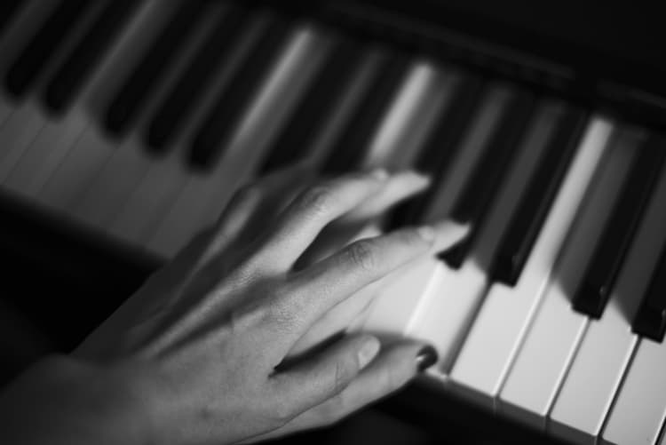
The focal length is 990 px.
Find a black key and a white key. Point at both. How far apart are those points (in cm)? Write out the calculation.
Black key: pixel (538, 198), depth ≈ 46.5 cm
White key: pixel (555, 307), depth ≈ 45.1 cm
Gap in the image plane ≈ 5.0 cm
Depth gap = 46.5 − 45.1 = 1.4 cm
Straight-line distance = √(gap in the image plane² + depth gap²) = √(5.0² + 1.4²) = 5.2 cm
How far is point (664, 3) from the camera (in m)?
0.475
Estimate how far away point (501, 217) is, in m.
0.474
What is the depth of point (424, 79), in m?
0.519
